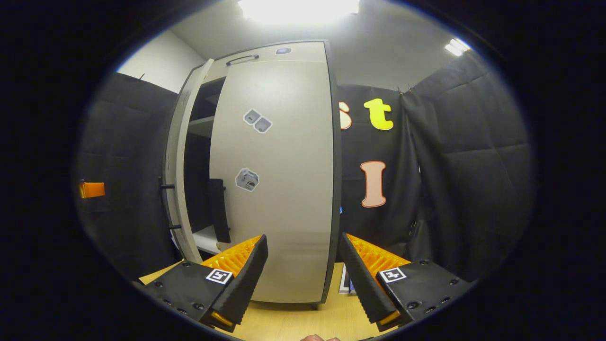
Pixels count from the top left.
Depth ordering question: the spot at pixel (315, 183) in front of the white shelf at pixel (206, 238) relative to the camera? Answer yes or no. Yes.
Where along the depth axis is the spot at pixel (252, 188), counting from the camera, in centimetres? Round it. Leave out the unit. 27
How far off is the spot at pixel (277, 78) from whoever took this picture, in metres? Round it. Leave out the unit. 0.27
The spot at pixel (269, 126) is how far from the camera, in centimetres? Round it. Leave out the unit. 27
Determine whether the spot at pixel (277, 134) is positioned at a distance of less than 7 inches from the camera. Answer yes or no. No.
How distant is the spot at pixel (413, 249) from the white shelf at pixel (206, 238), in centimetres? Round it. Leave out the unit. 110
